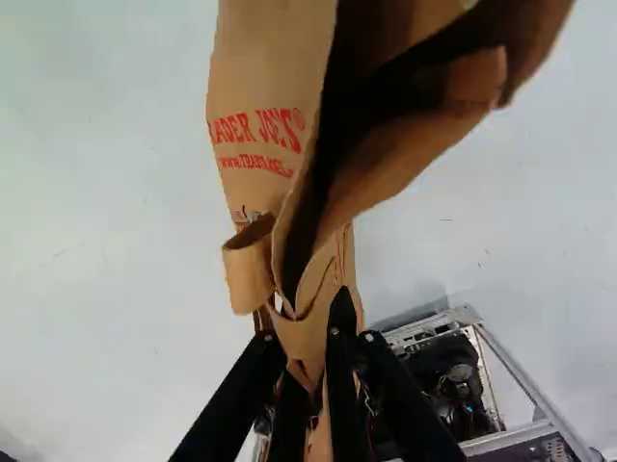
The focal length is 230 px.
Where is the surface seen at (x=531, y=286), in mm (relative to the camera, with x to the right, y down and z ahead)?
(555, 120, 595)

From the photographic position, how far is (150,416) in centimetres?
85.2

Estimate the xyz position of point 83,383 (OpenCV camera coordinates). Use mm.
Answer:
(-837, 511, 792)

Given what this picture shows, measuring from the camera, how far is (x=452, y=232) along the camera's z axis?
21.24 inches

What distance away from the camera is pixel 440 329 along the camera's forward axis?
546 mm

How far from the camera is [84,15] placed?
387 mm

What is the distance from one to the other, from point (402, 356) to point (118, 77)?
84.8 cm

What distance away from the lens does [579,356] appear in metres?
0.699

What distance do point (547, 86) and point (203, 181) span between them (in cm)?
70.8

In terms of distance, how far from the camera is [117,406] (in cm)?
83.7

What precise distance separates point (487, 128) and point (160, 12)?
0.639 m

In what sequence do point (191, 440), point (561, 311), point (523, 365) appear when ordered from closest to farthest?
point (191, 440)
point (561, 311)
point (523, 365)

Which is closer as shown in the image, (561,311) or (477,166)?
(477,166)

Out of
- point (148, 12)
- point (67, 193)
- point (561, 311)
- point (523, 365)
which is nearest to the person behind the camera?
point (148, 12)

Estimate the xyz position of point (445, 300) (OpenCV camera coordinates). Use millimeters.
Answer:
(339, 161, 614)

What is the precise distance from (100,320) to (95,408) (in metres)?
0.491

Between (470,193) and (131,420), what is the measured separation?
4.503ft

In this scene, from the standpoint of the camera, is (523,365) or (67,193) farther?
(523,365)

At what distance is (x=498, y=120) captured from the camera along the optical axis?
1.467ft

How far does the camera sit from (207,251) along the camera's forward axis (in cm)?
57.2

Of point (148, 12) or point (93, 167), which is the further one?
point (93, 167)

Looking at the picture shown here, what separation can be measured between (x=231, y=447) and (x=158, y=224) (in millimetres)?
584

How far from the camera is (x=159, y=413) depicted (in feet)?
2.759
